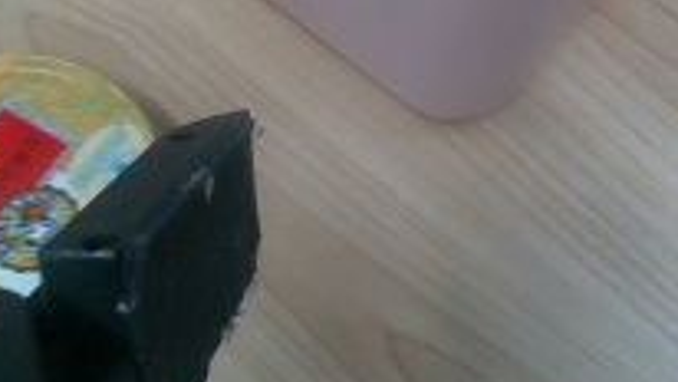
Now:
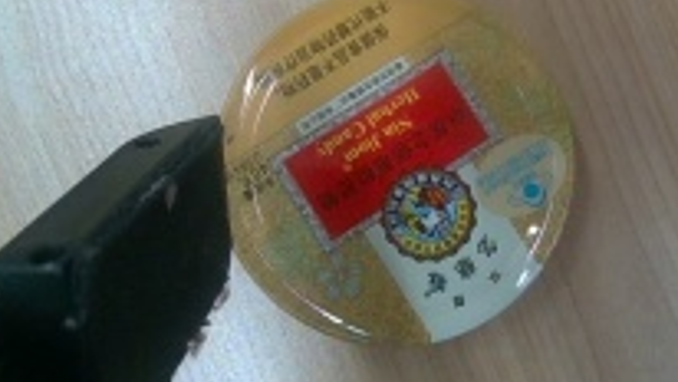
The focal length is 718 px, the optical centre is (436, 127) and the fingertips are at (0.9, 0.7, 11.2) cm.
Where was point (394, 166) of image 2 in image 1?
out of view
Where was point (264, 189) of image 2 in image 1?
out of view
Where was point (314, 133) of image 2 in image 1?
out of view
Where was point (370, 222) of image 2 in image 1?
out of view
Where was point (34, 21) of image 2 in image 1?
out of view
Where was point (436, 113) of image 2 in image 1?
[13, 147]
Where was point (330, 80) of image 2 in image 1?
out of view
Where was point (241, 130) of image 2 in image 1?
out of view
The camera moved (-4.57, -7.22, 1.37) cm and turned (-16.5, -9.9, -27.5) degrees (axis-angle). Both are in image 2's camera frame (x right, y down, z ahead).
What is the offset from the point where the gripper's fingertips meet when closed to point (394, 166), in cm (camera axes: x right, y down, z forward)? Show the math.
Match in image 1: out of view, so can't triangulate
Estimated depth ≈ 13.9 cm
Right of the camera = (x − centre x) × depth / focal length = (394 − 436) × 13.9 / 718 = -0.8 cm
Down from the camera = (y − centre y) × depth / focal length = (166 − 127) × 13.9 / 718 = 0.8 cm
From the fingertips = (right, down, depth) − fingertips = (-0.8, 0.8, 13.9) − (0.9, 0.7, 11.2) = (-1.7, 0.1, 2.7) cm
Would the fingertips close on that exact spot? no
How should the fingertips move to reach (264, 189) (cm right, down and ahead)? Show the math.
Match in image 1: out of view, so can't triangulate
Estimated depth ≈ 13.7 cm
Right of the camera = (x − centre x) × depth / focal length = (264 − 436) × 13.7 / 718 = -3.3 cm
Down from the camera = (y − centre y) × depth / focal length = (189 − 127) × 13.7 / 718 = 1.2 cm
From the fingertips = (right, down, depth) − fingertips = (-3.3, 1.2, 13.7) − (0.9, 0.7, 11.2) = (-4.2, 0.5, 2.5) cm
Would the fingertips close on that exact spot? no
